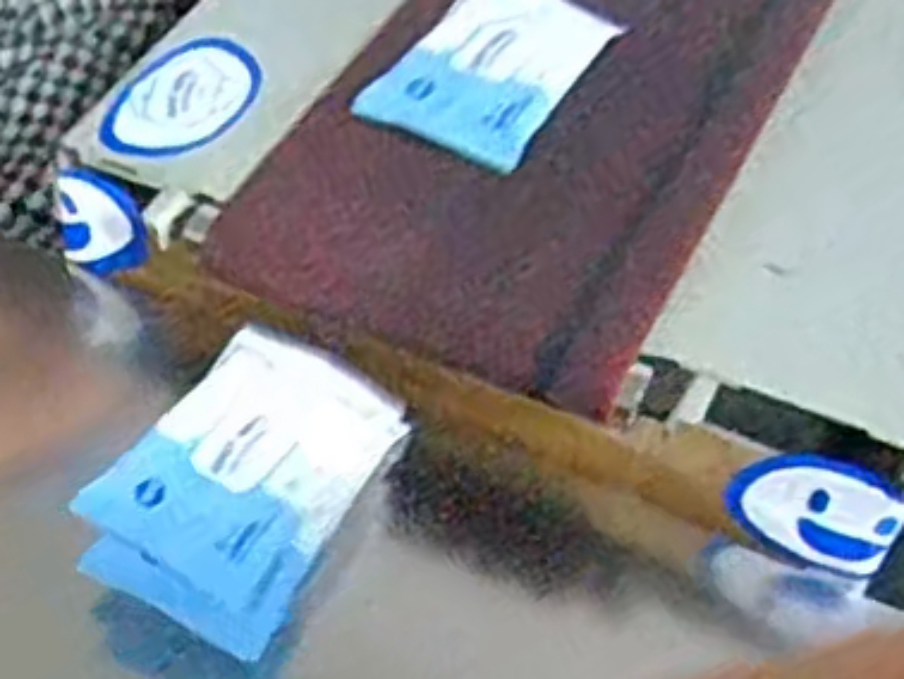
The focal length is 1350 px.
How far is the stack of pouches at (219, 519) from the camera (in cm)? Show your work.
Edges: (314, 351), (150, 610)
True size ≈ 13.5 cm
Apparent size = √((314 - 150)² + (610 - 351)²) = 307 px
Distance from the camera = focal length · true size / apparent size = 1350 · 13.5 / 307 = 59.4 cm
